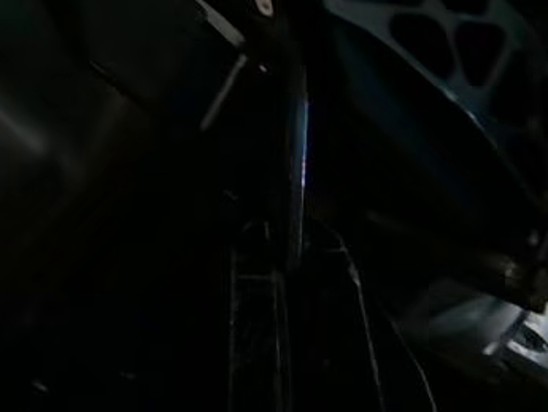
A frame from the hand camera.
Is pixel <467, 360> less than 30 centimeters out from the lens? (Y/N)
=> Y.
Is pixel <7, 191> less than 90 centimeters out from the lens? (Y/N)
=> Y.
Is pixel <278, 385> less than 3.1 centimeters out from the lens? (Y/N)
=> N.
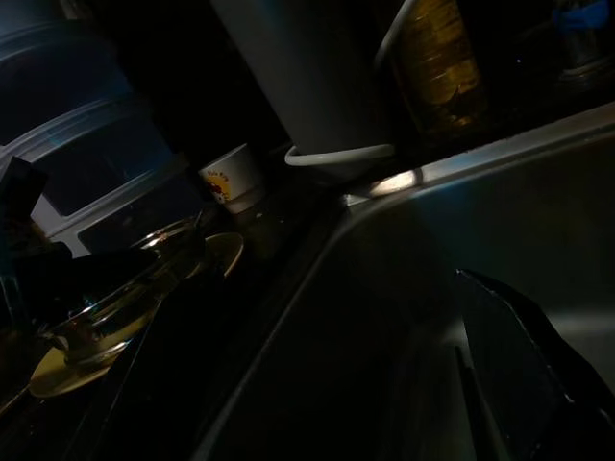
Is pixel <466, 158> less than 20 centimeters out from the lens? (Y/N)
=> N.
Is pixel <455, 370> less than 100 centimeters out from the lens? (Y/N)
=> Y.
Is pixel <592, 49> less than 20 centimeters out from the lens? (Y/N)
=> N.
